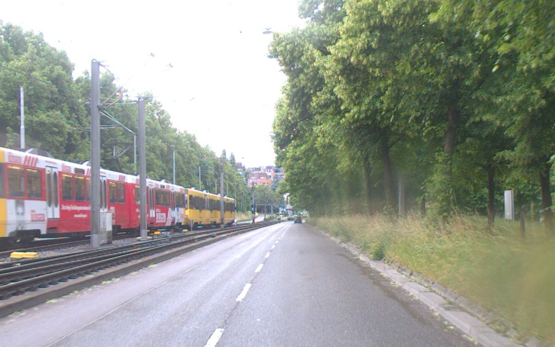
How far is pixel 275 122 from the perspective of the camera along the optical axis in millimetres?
39846

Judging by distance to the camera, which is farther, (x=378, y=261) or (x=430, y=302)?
(x=378, y=261)

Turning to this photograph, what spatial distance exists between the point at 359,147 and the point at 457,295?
1879 centimetres

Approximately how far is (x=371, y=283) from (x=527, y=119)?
8.29 meters

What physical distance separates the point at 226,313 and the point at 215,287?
3.66 meters

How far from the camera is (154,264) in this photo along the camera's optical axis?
20861mm

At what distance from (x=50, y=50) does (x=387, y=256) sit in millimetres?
56871

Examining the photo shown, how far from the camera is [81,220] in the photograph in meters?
34.5

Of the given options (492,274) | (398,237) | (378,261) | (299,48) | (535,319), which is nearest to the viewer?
(535,319)

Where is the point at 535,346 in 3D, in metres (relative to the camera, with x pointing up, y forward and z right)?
(-1.72, 7.58, 2.70)

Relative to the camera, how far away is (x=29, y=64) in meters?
64.2

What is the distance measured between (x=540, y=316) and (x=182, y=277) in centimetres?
1010

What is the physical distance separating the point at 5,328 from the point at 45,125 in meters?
58.3

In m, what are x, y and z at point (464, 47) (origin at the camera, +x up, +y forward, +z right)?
(2.91, 17.94, 4.54)

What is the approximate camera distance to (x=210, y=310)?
11.2 meters

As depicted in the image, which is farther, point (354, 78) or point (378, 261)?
point (378, 261)

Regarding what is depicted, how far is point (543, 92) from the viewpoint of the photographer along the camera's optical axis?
17568 millimetres

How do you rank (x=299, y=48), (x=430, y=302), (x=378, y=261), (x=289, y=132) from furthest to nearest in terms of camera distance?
(x=289, y=132) > (x=299, y=48) > (x=378, y=261) > (x=430, y=302)

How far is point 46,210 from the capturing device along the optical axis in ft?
98.4

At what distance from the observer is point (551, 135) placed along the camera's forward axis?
22.7 m

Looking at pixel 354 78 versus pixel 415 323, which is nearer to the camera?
pixel 415 323

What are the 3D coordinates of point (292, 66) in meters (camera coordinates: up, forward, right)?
(3.86, 28.19, 0.59)

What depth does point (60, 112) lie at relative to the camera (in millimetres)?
63610
